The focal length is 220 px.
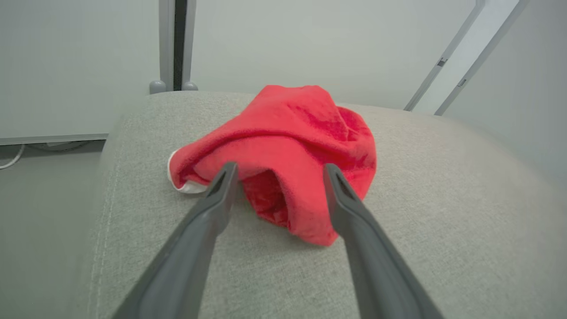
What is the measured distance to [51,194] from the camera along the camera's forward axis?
0.494 metres

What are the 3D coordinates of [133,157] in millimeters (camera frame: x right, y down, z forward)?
(-149, 0, 215)

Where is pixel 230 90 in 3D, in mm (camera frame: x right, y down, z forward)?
(-156, -206, 663)

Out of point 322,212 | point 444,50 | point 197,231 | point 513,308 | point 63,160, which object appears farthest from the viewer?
point 444,50

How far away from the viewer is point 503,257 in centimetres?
21.8

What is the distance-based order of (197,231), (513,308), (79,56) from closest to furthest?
(197,231) → (513,308) → (79,56)

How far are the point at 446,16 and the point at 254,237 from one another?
3.724ft

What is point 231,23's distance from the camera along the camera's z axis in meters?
0.541

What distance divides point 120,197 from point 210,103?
0.584 ft

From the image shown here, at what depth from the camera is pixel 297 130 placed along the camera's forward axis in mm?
145

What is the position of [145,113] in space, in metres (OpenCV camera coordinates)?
(-0.176, -0.058, 0.279)

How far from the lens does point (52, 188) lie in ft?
1.652

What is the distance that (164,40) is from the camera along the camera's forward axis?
505mm

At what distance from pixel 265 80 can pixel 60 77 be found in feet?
1.639

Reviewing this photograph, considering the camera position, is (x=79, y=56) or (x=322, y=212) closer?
(x=322, y=212)

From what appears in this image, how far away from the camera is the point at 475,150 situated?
44.5cm

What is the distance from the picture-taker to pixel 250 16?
21.55 inches

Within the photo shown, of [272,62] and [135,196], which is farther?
[272,62]

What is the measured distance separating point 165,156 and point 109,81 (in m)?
0.453

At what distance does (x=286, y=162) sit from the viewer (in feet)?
0.437

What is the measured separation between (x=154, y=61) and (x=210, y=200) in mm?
585

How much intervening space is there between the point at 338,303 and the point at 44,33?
0.661 meters

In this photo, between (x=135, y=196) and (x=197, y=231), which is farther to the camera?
(x=135, y=196)
